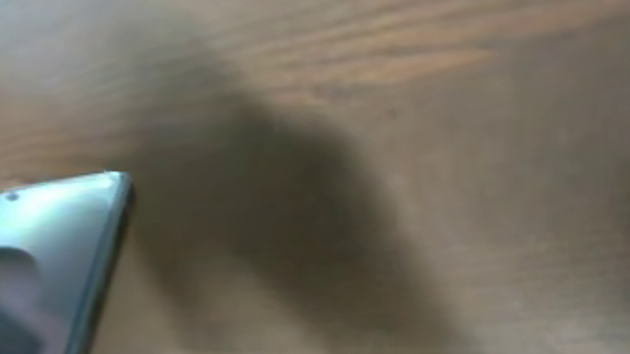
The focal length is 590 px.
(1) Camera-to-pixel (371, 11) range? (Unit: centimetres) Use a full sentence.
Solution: Looking through the camera, pixel (371, 11) is about 32.2 cm away.
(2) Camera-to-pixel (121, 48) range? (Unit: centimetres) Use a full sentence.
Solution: Looking through the camera, pixel (121, 48) is about 44.8 cm away.
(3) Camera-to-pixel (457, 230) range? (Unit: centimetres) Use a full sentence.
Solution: Looking through the camera, pixel (457, 230) is about 25.0 cm away.
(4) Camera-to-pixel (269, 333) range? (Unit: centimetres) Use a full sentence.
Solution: Looking through the camera, pixel (269, 333) is about 28.9 cm away.
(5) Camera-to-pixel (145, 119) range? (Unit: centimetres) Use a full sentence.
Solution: Looking through the camera, pixel (145, 119) is about 40.4 cm away.
